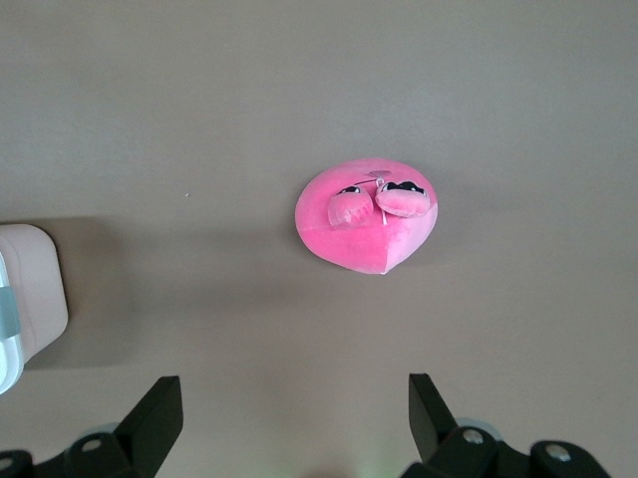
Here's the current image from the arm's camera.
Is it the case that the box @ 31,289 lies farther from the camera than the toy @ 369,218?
Yes.
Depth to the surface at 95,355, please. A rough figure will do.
The surface at 95,355 sits about 654 mm away.
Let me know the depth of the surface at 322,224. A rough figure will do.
Depth: 473 mm.
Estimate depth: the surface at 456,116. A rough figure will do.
It's roughly 555 mm from the lens.
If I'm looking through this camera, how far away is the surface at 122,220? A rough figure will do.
Maybe 606 mm.
